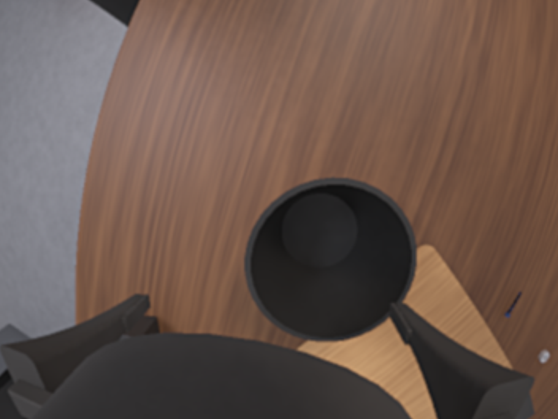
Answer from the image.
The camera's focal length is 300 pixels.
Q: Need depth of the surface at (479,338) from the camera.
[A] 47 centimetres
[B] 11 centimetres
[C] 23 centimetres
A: C
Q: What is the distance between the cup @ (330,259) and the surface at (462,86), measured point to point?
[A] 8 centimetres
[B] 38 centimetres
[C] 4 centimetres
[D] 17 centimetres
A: D
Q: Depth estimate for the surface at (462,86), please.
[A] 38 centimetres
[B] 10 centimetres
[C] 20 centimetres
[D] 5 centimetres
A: C
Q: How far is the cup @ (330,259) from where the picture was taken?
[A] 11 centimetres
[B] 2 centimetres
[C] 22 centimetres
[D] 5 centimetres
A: C
